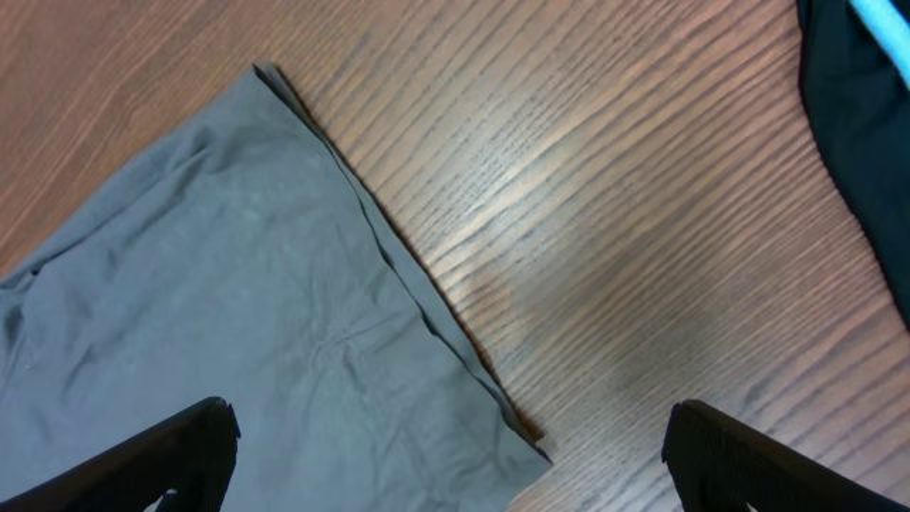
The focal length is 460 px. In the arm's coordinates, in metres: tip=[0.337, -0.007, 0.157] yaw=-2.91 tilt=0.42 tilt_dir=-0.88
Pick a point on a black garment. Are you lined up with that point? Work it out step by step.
Black garment: at (850, 86)
Going straight down, the gripper lands at: (509, 300)
Gap right in the image ≈ 0.158 m
Gap up in the image ≈ 0.108 m
Image right, in the arm's axes = (cos(yaw), sin(yaw)) = (cos(-2.91), sin(-2.91)) = (-0.973, -0.230)
Image up, in the arm's axes = (-sin(yaw), cos(yaw)) = (0.230, -0.973)
Move = gap right × image right + gap up × image up = 0.158 × (-0.973, -0.230) + 0.108 × (0.230, -0.973) = (-0.129, -0.141) m
Goal = tip + move = (0.337, -0.007) + (-0.129, -0.141) = (0.208, -0.148) m
Length of the move = √((-0.129)² + (-0.141)²) = 0.191 m
Lined up (within 0.02 m)? 0.191 ≥ 0.02, so no
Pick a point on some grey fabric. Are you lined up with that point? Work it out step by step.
Grey fabric: at (225, 283)
Going straight down, the gripper lands at: (509, 300)
Gap right in the image ≈ -0.183 m
Gap up in the image ≈ 0.004 m
Image right, in the arm's axes = (cos(yaw), sin(yaw)) = (cos(-2.91), sin(-2.91)) = (-0.973, -0.230)
Image up, in the arm's axes = (-sin(yaw), cos(yaw)) = (0.230, -0.973)
Move = gap right × image right + gap up × image up = -0.183 × (-0.973, -0.230) + 0.004 × (0.230, -0.973) = (0.179, 0.038) m
Goal = tip + move = (0.337, -0.007) + (0.179, 0.038) = (0.516, 0.031) m
Length of the move = √(0.179² + 0.038²) = 0.183 m
Lined up (within 0.02 m)? 0.183 ≥ 0.02, so no
